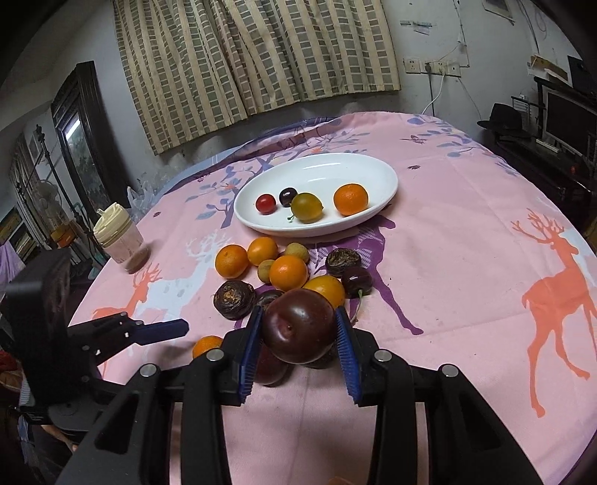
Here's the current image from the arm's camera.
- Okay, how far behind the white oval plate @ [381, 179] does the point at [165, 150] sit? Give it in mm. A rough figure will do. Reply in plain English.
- Close to 857 mm.
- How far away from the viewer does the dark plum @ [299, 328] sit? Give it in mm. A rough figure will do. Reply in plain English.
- Looks like 99 mm.
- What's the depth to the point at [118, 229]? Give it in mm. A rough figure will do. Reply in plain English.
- About 307 mm from the camera.
